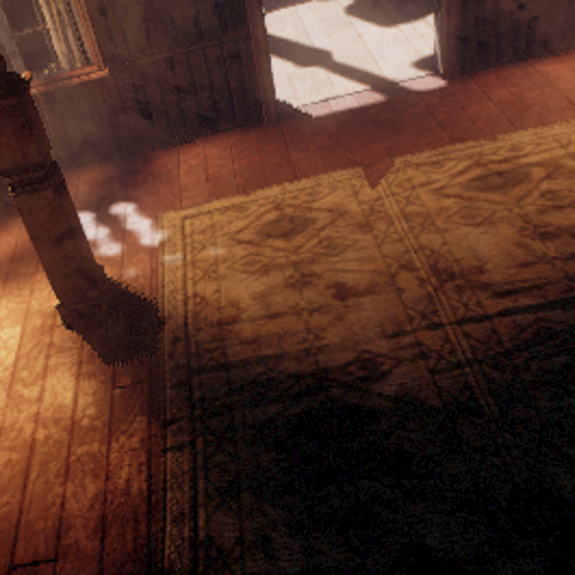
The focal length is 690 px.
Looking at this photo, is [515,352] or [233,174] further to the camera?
[233,174]

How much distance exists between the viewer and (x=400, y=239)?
16.5 feet

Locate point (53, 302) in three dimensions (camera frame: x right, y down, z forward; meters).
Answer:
(-1.68, 0.11, 4.75)

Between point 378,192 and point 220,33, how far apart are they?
2.19 metres

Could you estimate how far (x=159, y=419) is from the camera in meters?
4.00

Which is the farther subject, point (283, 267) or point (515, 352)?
point (283, 267)

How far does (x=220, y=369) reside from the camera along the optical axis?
4213 millimetres

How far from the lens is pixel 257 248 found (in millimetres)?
5225

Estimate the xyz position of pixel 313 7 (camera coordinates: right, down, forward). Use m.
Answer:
(0.24, -3.43, 9.25)

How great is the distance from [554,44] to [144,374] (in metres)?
4.99

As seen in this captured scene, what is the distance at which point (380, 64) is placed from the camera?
748cm

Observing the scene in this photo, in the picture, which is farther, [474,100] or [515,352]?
[474,100]

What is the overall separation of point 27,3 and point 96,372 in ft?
45.7

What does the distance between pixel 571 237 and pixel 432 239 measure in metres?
0.82

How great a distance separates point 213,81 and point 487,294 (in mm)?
3486

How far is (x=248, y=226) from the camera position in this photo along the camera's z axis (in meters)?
5.48

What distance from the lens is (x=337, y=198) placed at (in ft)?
18.4

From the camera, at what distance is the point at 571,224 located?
16.0 feet

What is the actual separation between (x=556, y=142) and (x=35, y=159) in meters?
3.85

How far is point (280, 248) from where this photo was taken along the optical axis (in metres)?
5.18

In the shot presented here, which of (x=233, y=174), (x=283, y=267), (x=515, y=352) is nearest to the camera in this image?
(x=515, y=352)

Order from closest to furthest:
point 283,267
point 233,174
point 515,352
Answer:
point 515,352 < point 283,267 < point 233,174

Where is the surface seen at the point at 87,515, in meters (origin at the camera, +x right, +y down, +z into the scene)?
(-1.07, 1.23, 3.51)
